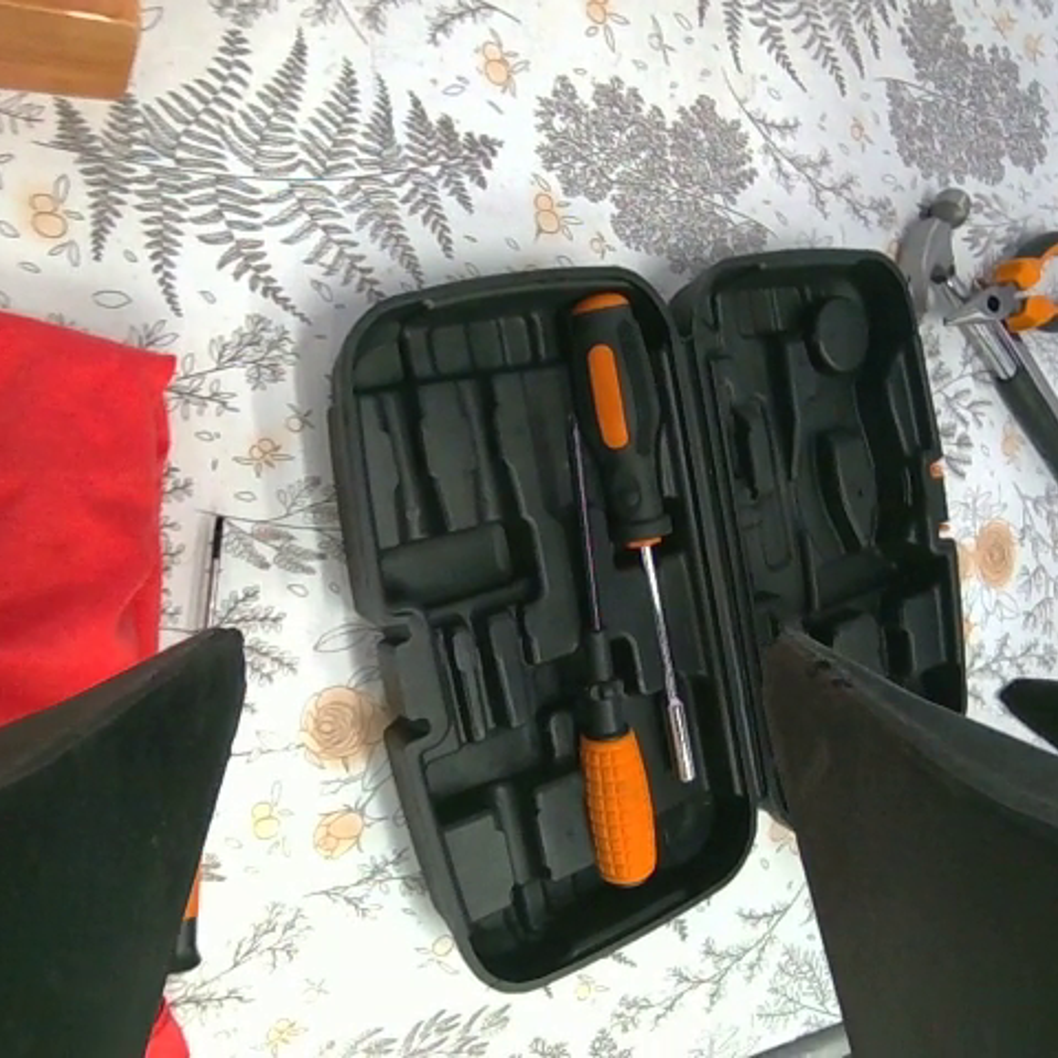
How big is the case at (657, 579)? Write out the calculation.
True span ~ 25.2 cm
Opposite edges: (599, 269), (716, 886)
Apparent span = sqrt((716 - 599)**2 + (886 - 269)**2) = 628 px
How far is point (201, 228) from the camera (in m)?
0.28
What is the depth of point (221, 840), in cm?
28.6
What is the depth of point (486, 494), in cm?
31.1
